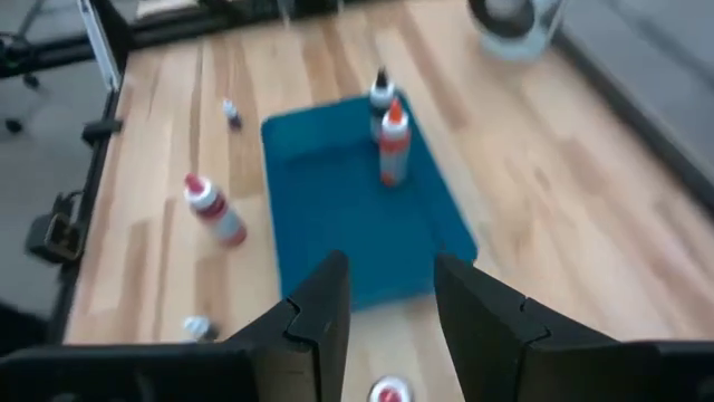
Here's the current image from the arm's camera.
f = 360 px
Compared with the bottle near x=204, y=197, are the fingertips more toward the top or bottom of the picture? Bottom.
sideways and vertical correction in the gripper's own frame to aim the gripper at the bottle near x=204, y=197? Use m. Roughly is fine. 0.16 m left, 0.07 m down.
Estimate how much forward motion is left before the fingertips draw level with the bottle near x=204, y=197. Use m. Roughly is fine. 0.24 m.
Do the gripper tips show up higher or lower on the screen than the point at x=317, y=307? Higher.
